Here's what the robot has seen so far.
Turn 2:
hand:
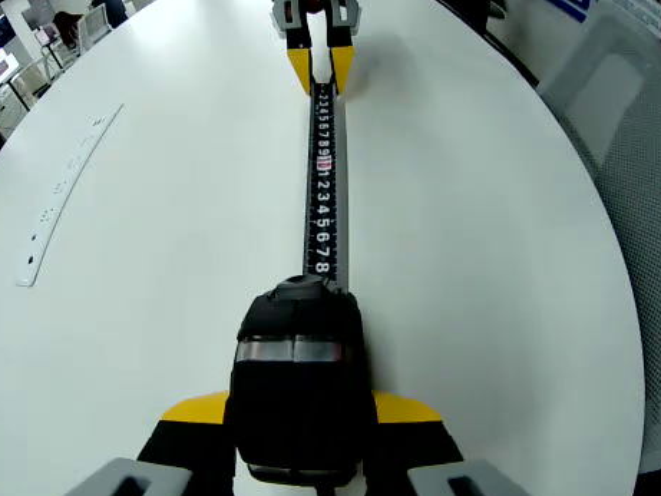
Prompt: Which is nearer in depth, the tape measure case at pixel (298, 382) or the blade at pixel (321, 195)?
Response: The tape measure case, I think.

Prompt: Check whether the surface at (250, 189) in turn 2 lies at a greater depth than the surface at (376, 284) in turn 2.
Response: Yes.

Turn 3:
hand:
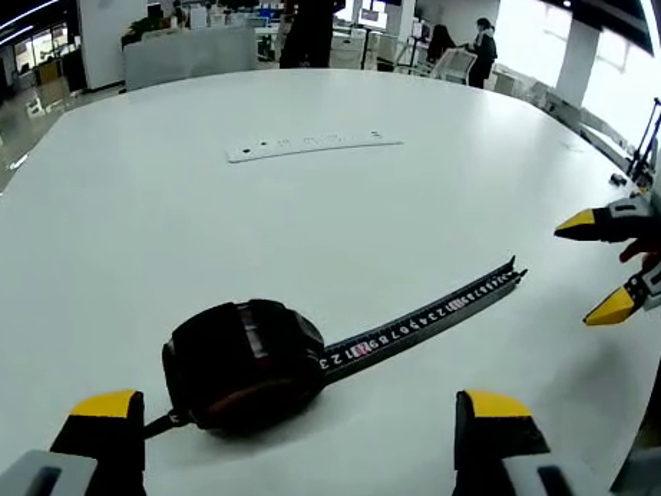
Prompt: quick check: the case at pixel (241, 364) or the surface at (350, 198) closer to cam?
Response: The case at pixel (241, 364), I think.

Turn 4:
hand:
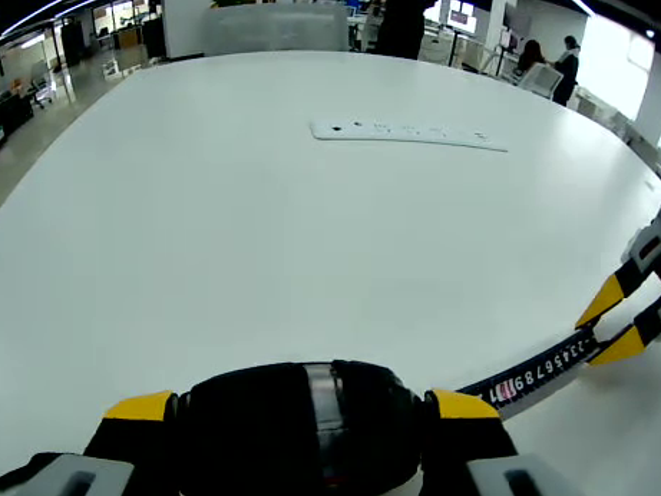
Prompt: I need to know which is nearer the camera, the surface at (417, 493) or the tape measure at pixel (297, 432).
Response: Going with the tape measure at pixel (297, 432).

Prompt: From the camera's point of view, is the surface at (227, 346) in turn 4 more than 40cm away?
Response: No.

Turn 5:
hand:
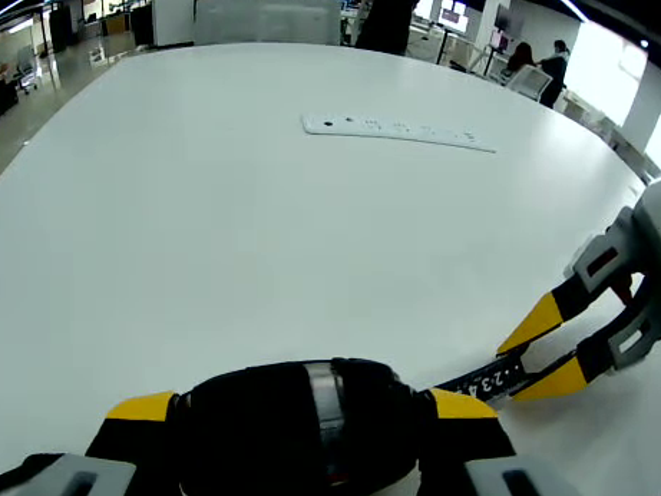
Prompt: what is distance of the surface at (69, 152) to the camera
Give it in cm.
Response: Around 26.7cm.

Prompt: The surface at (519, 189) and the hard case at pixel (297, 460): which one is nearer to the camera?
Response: That's the hard case at pixel (297, 460).

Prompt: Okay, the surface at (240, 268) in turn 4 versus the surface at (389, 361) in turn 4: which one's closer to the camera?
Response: The surface at (389, 361) in turn 4.

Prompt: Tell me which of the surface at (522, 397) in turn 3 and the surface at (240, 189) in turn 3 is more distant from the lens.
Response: the surface at (240, 189) in turn 3

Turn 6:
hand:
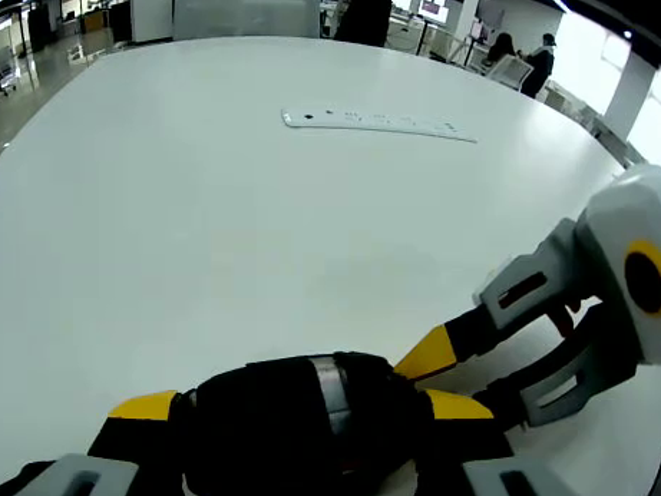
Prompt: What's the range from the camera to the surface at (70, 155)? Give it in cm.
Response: The camera is 24.5cm from the surface at (70, 155).

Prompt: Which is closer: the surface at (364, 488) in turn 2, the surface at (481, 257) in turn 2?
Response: The closer one is the surface at (364, 488) in turn 2.

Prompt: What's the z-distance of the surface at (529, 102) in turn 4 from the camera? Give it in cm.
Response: 75.6cm from the camera.

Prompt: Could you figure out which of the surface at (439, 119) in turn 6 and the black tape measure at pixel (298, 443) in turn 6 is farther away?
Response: That's the surface at (439, 119) in turn 6.

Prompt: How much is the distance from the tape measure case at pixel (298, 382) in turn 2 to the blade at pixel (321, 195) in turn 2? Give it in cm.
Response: Just about 15.7cm.

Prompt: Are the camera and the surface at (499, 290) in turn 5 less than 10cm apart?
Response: No.

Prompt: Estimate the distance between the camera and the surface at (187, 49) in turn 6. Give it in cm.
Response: It's roughly 56.5cm from the lens.

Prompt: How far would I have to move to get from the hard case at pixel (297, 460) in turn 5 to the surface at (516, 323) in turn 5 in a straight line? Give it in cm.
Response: roughly 21.1cm

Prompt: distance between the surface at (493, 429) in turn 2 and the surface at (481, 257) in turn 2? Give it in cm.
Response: Just about 11.1cm.

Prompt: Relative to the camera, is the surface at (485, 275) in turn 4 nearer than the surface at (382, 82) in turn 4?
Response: Yes.

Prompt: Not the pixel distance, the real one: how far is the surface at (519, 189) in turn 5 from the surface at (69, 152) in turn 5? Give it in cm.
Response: approx 59.6cm

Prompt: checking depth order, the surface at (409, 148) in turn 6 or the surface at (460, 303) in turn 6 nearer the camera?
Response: The surface at (460, 303) in turn 6, I think.

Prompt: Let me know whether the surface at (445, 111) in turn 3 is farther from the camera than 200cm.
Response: No.

